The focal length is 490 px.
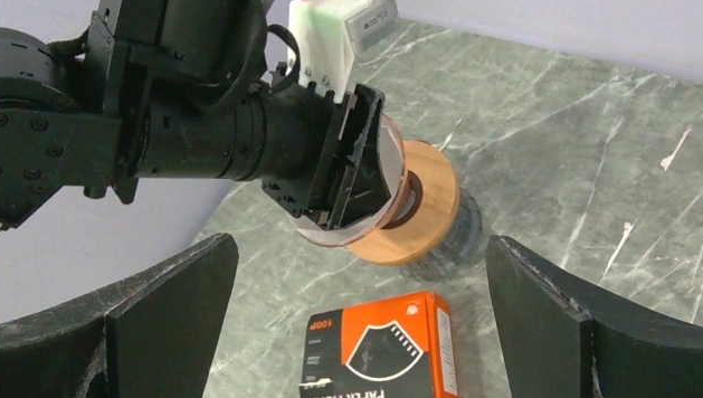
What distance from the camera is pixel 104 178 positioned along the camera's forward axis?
0.23 meters

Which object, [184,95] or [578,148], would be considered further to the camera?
[578,148]

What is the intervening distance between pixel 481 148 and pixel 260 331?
337mm

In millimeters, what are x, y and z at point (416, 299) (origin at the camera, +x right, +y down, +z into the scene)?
(59, 90, 440)

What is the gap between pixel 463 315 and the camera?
1.538 feet

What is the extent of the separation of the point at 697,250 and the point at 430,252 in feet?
0.73

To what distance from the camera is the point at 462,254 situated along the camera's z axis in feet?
1.54

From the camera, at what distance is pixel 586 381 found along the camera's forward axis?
0.254 feet

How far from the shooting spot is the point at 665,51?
448mm

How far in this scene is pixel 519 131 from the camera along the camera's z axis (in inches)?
20.57

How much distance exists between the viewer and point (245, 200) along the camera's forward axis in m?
0.71

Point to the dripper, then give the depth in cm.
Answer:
(423, 209), 41.6 cm

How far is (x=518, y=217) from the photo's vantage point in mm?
482

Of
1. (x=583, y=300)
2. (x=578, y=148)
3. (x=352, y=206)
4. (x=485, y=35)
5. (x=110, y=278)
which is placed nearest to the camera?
(x=583, y=300)

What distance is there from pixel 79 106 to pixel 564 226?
0.41m

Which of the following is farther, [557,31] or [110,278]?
[110,278]

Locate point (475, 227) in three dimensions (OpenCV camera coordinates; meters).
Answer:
(0.123, 0.028, 0.475)

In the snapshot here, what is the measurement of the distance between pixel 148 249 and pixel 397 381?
452mm
